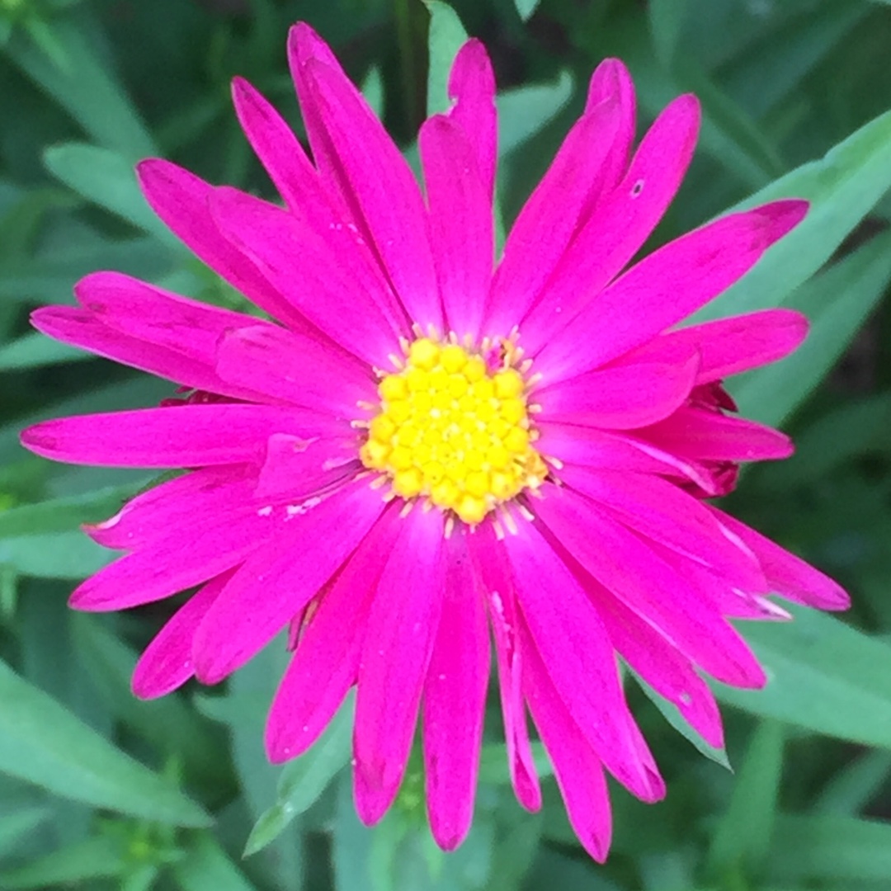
I'd like the distance from the camera to the flower head near (447, 443). (Unit: centimeters) A rough figure will do. Format: JSON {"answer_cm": 9}
From where this photo was taken, how far away is the green leaf near (307, 779) in centimeters? A rough figure will do. Format: JSON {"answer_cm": 10}
closer one? the point at (96, 711) / the point at (558, 194)
Format: JSON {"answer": "point at (558, 194)"}
Estimate how far from the lens the pink petal near (171, 436) is. (Unit: centimeters) A rough figure will do. Format: JSON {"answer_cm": 8}
How far from the camera would you say the point at (568, 704) is in centimeters? A rough figure will do. Format: JSON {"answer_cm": 8}
Camera distance of the point at (252, 553) in centimeters? A rough figure will do. Format: JSON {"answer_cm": 9}
Determine the distance from the green leaf near (307, 779) to the flower head near (447, 443). (Unit: centimeters) A rough figure will do. Format: JSON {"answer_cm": 2}
